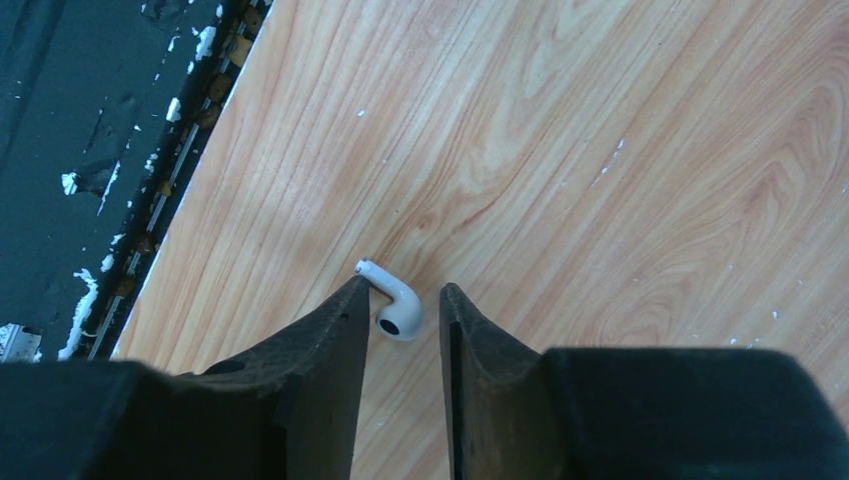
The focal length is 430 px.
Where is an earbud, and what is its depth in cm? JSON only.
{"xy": [398, 315], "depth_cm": 14.9}
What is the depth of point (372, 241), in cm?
14.8
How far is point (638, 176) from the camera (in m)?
0.147
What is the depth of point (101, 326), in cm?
15.6
